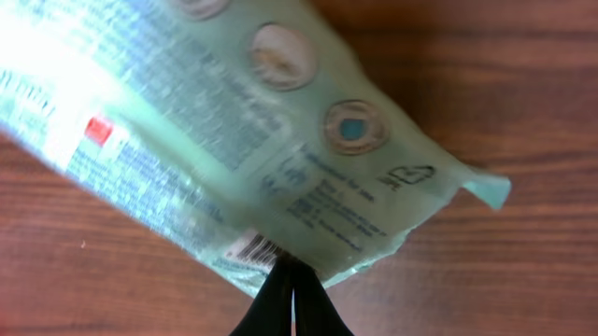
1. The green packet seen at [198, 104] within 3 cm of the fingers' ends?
Nope.
